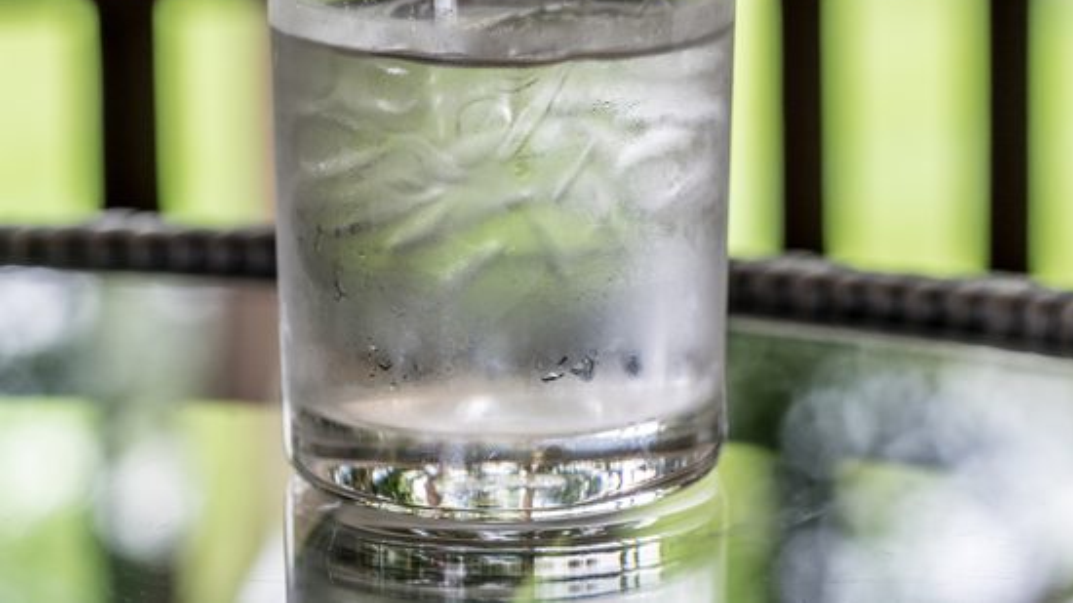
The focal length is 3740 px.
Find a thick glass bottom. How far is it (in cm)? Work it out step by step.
Position in the image: (508, 467)
Endpoints: (297, 467), (715, 463)
Size in pixels = sqrt((715 - 297)**2 + (467 - 463)**2) = 418 px
True size ~ 6.8 cm
Depth = focal length * true size / size in pixels = 3740 * 6.8 / 418 = 60.8 cm
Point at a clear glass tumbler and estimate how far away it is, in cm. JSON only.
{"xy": [500, 188], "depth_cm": 60.4}
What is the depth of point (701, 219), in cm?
62.8
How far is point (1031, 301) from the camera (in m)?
0.799
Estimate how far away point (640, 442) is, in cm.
61.6
